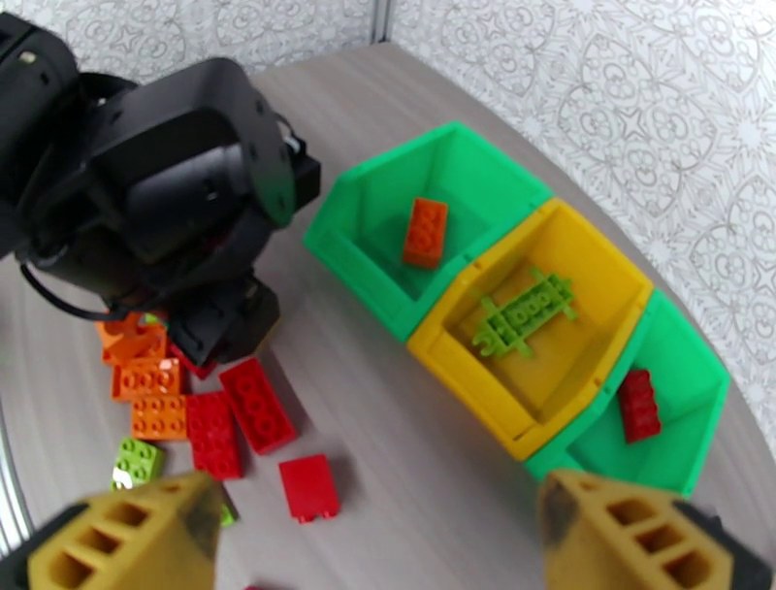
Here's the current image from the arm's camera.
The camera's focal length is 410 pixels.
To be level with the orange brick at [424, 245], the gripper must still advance 27 cm.
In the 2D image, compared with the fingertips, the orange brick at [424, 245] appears higher.
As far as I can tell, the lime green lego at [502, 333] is 31 cm from the camera.
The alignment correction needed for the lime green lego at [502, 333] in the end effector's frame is 9 cm right and 8 cm down.
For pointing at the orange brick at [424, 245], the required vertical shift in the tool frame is down.
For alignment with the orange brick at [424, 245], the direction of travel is right.
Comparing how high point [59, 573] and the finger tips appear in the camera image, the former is lower.
